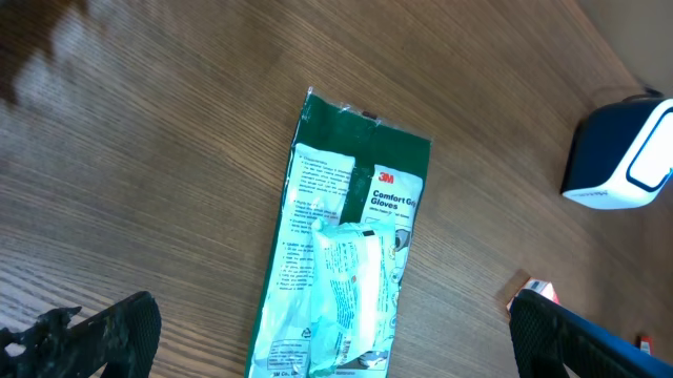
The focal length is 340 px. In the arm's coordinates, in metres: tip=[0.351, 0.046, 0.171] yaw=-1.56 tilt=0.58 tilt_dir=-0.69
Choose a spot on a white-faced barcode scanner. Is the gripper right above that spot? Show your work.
White-faced barcode scanner: pixel (620, 159)
Where the gripper would land: (240, 227)
Error right in the image ≈ 0.379 m
Error up in the image ≈ 0.065 m
Image right, in the arm's axes = (cos(yaw), sin(yaw)) = (cos(-1.56), sin(-1.56)) = (0.011, -1.000)
Image up, in the arm's axes = (-sin(yaw), cos(yaw)) = (1.000, 0.011)
Move = error right × image right + error up × image up = 0.379 × (0.011, -1.000) + 0.065 × (1.000, 0.011) = (0.069, -0.378) m
Target = tip + move = (0.351, 0.046) + (0.069, -0.378) = (0.420, -0.332) m
Length of the move = √(0.069² + (-0.378)²) = 0.384 m
Lined up (within 0.02 m)? 0.384 ≥ 0.02, so no
